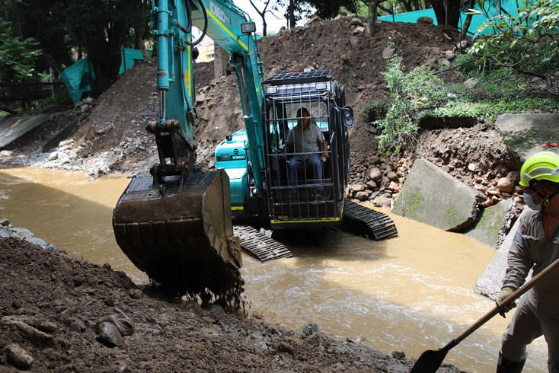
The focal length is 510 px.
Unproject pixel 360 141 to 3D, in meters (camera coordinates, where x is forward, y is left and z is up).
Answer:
(12.19, -1.93, 1.07)

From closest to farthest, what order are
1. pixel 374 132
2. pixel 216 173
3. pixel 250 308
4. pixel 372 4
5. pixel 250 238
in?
pixel 216 173
pixel 250 308
pixel 250 238
pixel 374 132
pixel 372 4

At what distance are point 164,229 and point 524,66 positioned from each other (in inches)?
368

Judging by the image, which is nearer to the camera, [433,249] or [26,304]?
[26,304]

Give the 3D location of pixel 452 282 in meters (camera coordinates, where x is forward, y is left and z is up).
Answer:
(6.49, -2.21, -1.23)

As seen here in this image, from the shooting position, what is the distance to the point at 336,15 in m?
23.2

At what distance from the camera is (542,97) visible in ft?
32.2

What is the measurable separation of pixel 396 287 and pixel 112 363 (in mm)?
4354

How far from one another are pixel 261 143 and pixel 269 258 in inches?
67.0

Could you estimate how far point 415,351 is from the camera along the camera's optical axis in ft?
15.2

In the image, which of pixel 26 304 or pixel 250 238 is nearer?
pixel 26 304

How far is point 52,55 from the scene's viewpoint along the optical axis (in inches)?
945

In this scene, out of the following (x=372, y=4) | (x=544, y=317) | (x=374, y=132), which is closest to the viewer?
(x=544, y=317)

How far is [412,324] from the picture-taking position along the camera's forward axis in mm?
5241

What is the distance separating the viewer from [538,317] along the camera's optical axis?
131 inches

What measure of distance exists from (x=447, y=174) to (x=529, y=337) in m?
6.24

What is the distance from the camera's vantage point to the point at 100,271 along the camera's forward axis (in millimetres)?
4451

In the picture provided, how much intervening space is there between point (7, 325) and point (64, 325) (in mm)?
393

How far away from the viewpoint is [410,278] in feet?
21.8

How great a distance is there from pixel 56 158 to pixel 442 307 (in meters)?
15.2

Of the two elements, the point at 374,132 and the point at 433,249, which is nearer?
the point at 433,249

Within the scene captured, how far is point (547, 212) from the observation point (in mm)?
3276

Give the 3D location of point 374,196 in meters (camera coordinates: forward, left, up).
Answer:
(11.21, -2.08, -0.23)
